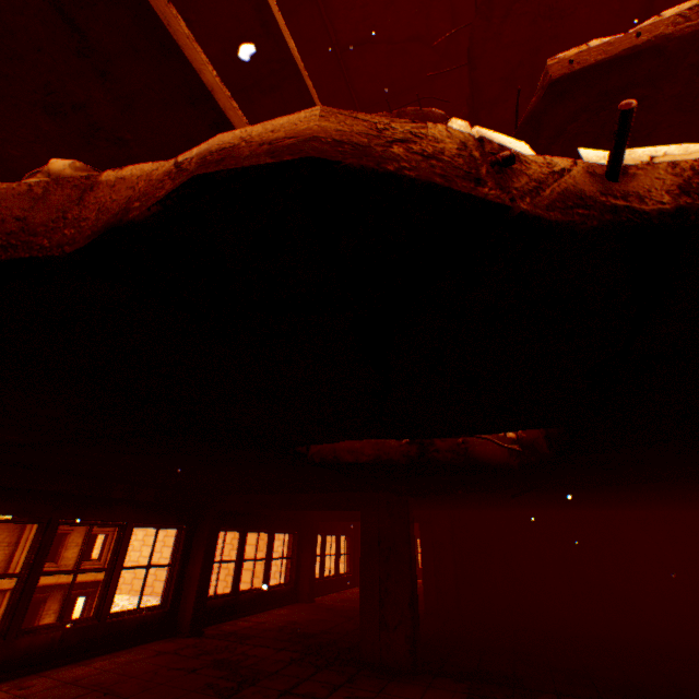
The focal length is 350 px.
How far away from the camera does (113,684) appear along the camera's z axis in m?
4.74

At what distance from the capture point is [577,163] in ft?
3.39

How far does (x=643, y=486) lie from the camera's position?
16.3ft

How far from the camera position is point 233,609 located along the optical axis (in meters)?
8.81

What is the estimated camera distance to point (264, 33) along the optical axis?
17.7 ft

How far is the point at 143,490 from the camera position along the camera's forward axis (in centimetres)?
702

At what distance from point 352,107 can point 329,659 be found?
11973 mm

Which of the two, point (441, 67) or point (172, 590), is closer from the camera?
point (172, 590)

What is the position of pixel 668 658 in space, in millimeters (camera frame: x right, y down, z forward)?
(5981, 5776, 6543)

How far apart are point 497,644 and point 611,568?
394cm

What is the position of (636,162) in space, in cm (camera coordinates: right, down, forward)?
(86, -56, 105)

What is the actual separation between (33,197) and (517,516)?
11.8 m

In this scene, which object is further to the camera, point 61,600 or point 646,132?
point 61,600

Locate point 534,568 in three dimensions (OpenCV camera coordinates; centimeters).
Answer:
(492, 582, 929)

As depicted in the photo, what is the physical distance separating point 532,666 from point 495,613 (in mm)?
3771

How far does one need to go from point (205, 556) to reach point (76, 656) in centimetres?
248

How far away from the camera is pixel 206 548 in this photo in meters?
7.79

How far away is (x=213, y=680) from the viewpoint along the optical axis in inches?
194

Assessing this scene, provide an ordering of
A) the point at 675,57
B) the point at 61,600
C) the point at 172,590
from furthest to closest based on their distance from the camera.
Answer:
the point at 61,600
the point at 172,590
the point at 675,57

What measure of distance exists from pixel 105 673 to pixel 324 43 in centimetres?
1235

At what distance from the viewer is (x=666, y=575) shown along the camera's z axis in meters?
8.30

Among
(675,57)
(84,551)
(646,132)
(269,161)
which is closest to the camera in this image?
(269,161)

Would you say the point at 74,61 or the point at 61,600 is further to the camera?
the point at 61,600
